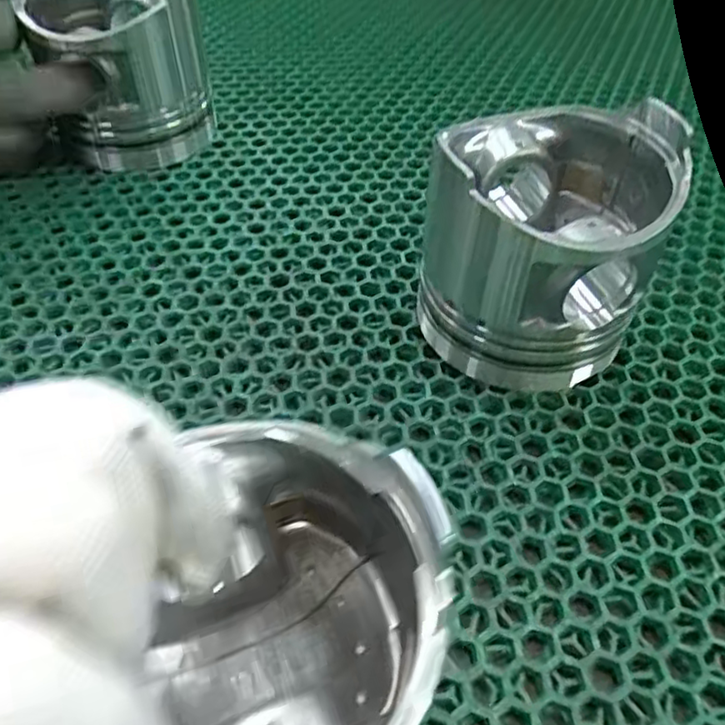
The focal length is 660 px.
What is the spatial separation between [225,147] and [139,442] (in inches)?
10.98

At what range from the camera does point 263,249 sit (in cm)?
32.2

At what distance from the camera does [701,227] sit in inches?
13.34

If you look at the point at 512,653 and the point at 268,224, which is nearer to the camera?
the point at 512,653

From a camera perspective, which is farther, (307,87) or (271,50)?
(271,50)

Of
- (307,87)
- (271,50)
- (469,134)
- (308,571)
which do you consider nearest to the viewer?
(308,571)

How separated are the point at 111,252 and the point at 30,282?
3.8 cm

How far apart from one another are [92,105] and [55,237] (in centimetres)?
7.0

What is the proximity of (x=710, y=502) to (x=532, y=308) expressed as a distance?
0.094 m

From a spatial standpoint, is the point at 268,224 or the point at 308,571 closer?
the point at 308,571

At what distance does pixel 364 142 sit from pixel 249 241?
110mm

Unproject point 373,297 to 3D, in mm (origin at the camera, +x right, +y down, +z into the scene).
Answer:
(5, -29, 301)

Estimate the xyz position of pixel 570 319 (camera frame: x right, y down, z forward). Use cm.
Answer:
(7.7, -1.6, 24.4)

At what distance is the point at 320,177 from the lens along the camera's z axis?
0.363 meters

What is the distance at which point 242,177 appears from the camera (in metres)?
0.363

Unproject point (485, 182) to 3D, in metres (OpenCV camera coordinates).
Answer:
(0.049, -0.071, 0.262)

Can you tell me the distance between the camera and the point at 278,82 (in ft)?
1.427

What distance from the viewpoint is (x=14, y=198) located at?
346 mm

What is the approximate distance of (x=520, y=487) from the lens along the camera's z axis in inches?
9.41

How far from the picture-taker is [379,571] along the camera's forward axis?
180 millimetres

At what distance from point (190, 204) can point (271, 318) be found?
0.308 feet

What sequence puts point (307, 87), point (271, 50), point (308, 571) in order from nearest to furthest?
point (308, 571)
point (307, 87)
point (271, 50)

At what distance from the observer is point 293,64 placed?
17.83 inches
